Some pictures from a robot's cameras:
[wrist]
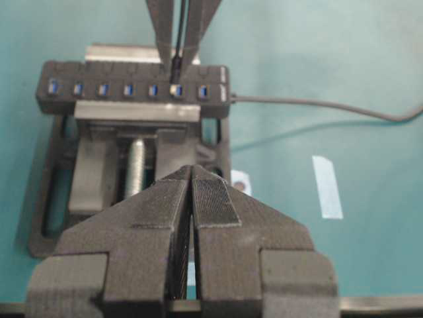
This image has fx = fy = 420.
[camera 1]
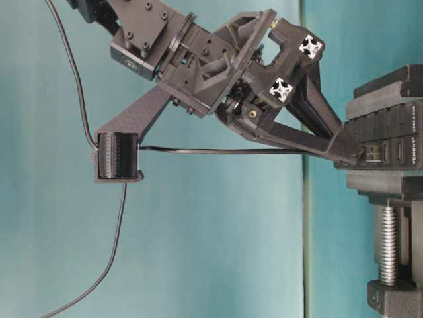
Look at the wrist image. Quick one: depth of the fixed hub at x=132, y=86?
34.8 centimetres.

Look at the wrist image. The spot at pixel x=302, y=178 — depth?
37.6 centimetres.

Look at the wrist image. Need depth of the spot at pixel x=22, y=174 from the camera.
35.8 centimetres.

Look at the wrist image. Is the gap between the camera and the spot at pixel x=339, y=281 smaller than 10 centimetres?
No.

